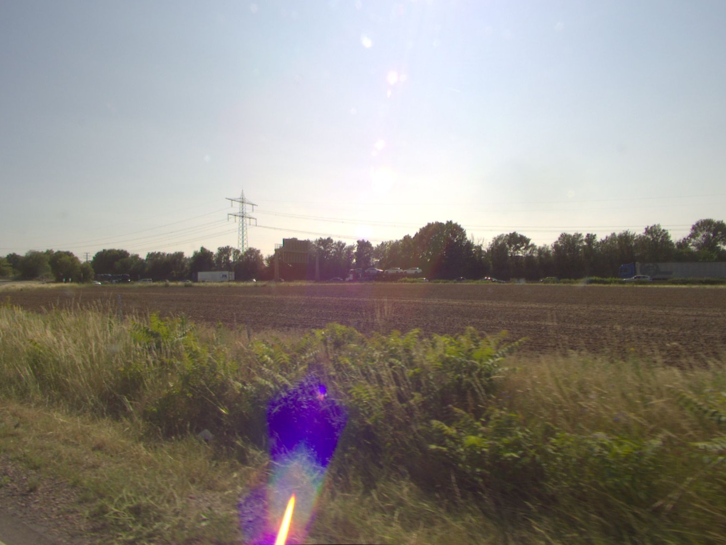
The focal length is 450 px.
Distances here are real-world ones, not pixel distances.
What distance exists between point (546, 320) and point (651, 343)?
463 cm

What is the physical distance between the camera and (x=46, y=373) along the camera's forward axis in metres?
6.48

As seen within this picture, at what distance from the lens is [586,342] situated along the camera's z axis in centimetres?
1046

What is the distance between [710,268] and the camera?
80854 mm

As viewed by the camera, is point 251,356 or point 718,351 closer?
point 251,356

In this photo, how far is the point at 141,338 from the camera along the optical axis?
274 inches

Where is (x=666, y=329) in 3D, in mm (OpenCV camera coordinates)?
(8550, 1540, 13068)

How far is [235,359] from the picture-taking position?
656 centimetres

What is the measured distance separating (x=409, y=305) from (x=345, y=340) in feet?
50.2

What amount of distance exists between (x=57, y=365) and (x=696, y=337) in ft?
45.7

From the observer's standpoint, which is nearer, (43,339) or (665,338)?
(43,339)

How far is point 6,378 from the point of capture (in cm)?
687

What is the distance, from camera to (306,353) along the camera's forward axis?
6.06 meters

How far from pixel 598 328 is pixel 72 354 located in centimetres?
1297

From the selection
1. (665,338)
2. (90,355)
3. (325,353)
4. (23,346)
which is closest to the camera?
(325,353)

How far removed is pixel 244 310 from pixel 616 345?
12774 mm

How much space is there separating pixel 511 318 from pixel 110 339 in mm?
12549

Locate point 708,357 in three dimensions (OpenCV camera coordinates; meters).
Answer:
(6.49, 1.54, 8.74)

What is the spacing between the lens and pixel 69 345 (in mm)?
7193

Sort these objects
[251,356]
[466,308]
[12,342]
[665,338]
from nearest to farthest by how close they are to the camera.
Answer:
[251,356]
[12,342]
[665,338]
[466,308]

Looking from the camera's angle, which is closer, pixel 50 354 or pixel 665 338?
pixel 50 354

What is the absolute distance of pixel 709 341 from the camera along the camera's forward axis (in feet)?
35.9

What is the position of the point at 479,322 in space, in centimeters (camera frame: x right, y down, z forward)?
(371, 154, 1442)
